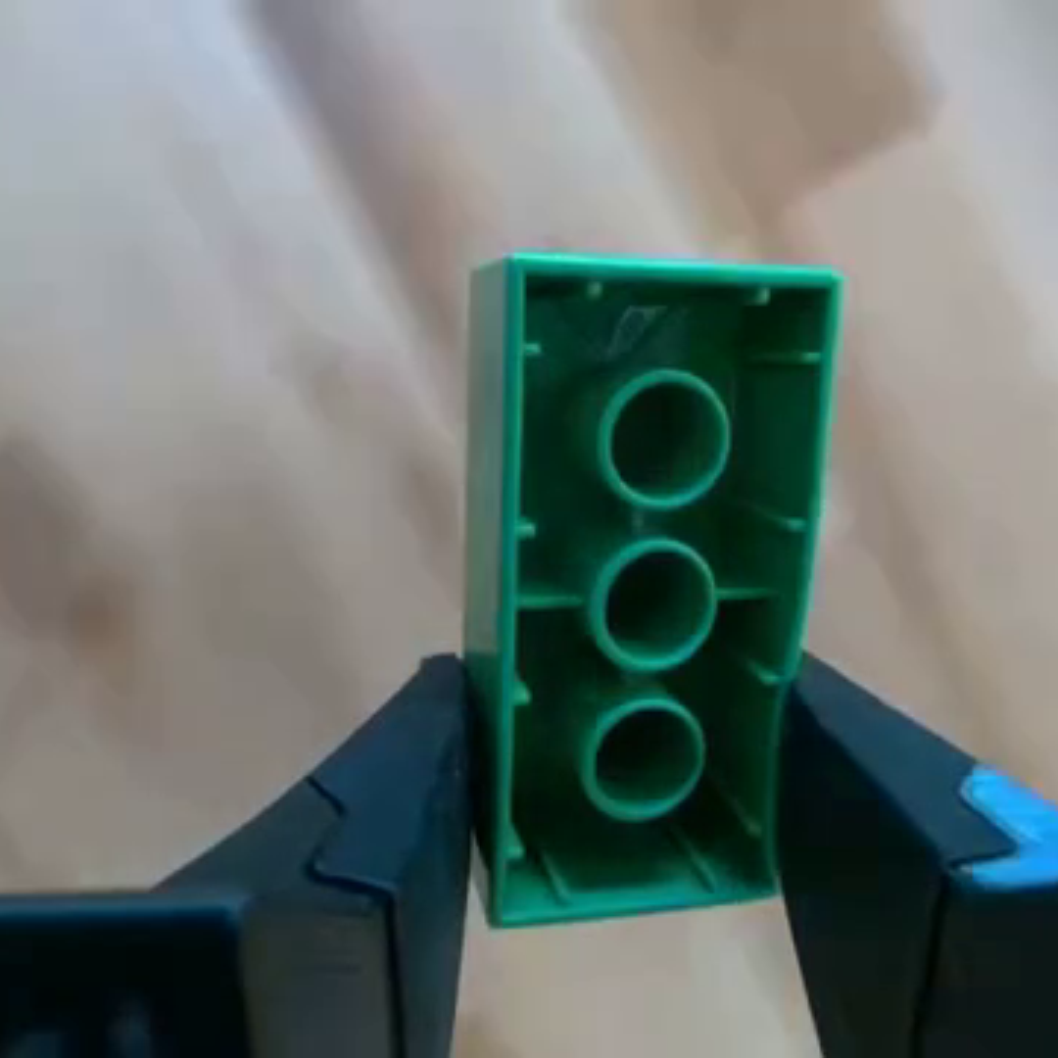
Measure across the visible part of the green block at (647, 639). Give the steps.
Actual size ≈ 6.6 cm
Opposite edges: (642, 909), (656, 263)
Size in the image = √((656 - 642)² + (909 - 263)²) = 646 px
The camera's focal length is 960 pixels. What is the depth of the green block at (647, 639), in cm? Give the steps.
Depth = focal length · actual size / size in the image = 960 · 6.6 / 646 = 9.8 cm
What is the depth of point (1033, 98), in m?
0.15
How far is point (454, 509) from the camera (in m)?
0.15
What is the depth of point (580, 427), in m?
0.10
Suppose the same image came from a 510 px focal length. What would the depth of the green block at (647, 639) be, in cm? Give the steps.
Depth = focal length · actual size / size in the image = 510 · 6.6 / 646 = 5.2 cm
